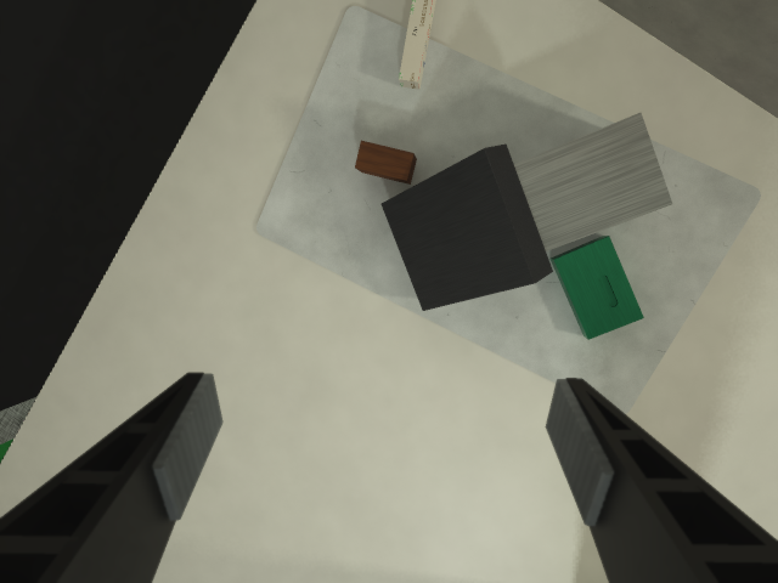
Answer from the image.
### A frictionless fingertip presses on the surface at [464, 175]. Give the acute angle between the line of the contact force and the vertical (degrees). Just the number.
37

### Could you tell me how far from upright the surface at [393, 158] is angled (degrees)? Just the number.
90

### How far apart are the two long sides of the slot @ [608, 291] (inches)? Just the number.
0.3

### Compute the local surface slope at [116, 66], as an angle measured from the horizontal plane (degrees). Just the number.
90

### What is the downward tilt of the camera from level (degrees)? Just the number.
79

